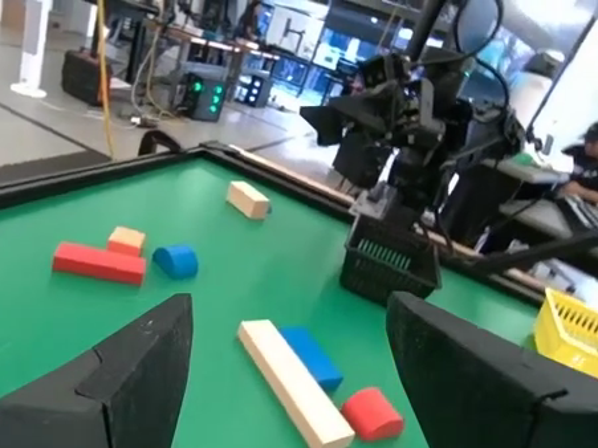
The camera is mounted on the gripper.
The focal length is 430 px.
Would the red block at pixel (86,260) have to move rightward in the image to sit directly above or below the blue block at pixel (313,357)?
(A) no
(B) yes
B
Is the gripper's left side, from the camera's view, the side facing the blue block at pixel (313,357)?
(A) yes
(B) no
B
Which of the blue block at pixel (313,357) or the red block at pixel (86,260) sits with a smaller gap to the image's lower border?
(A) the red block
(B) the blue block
B
